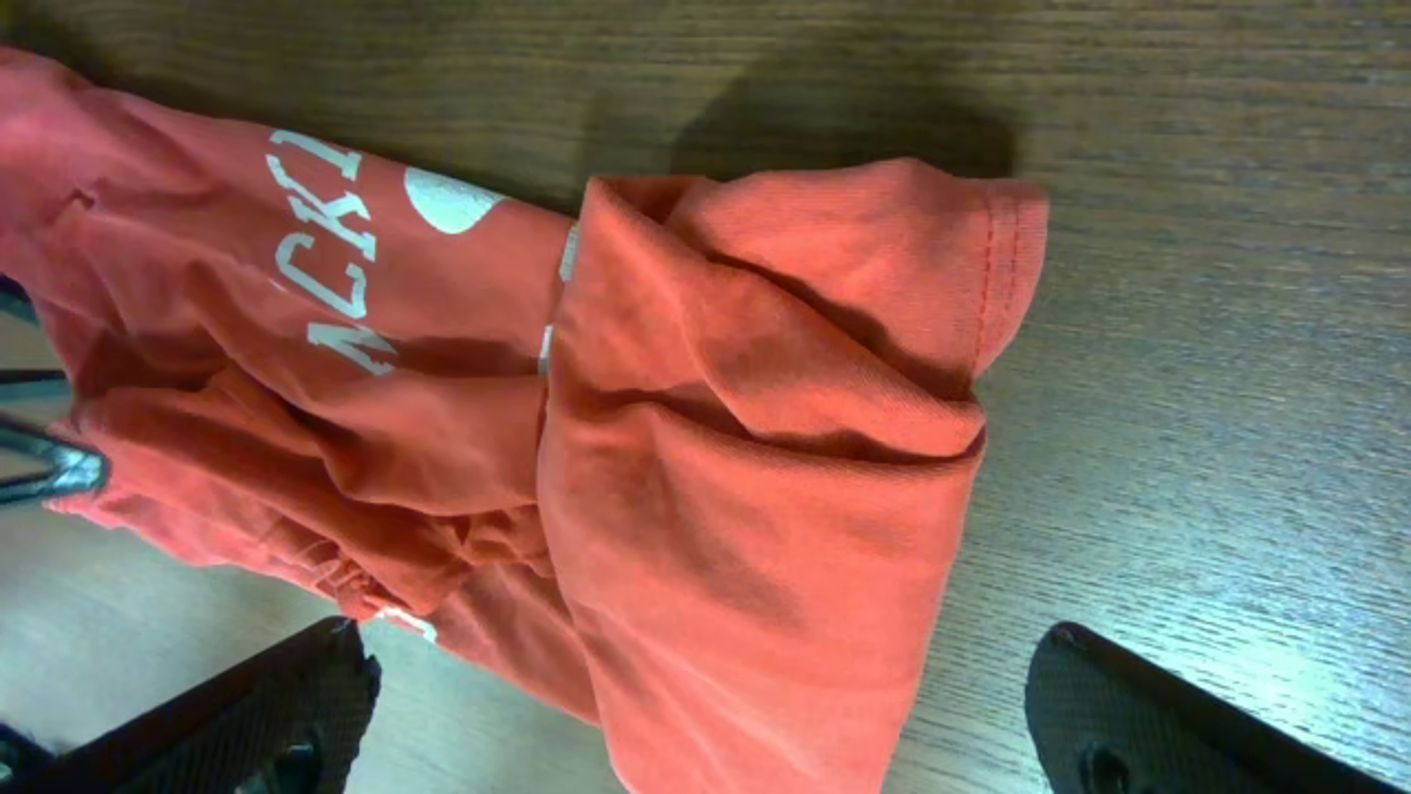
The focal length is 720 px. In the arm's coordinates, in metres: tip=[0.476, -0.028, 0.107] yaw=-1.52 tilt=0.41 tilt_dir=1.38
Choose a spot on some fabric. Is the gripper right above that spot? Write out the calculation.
Fabric: pixel (620, 470)
Spot straight below the gripper: (828, 454)
Offset right in the image ≈ -0.055 m
Offset up in the image ≈ -0.016 m
Image right, in the arm's axes = (cos(yaw), sin(yaw)) = (cos(-1.52), sin(-1.52)) = (0.051, -0.999)
Image up, in the arm's axes = (-sin(yaw), cos(yaw)) = (0.999, 0.051)
Move = offset right × image right + offset up × image up = -0.055 × (0.051, -0.999) + (-0.016) × (0.999, 0.051) = (-0.019, 0.054) m
Target = tip + move = (0.476, -0.028) + (-0.019, 0.054) = (0.457, 0.026) m
Distance to move = √((-0.019)² + 0.054²) = 0.057 m
Lined up (within 0.02 m)? 0.057 ≥ 0.02, so no
